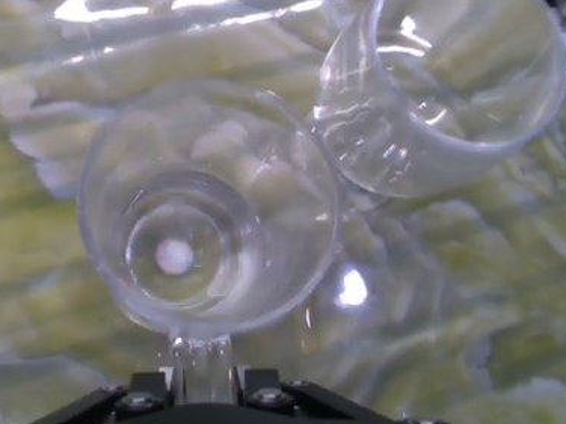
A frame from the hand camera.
Pick the nearer of point 361,56 and point 436,88. Point 361,56.
how far away is point 44,288 from the camera in this shot
Use meters. Roughly is fine. About 0.33 meters.
Give me the depth of point 533,242. Use meters. Roughly is fine. About 0.40 meters.
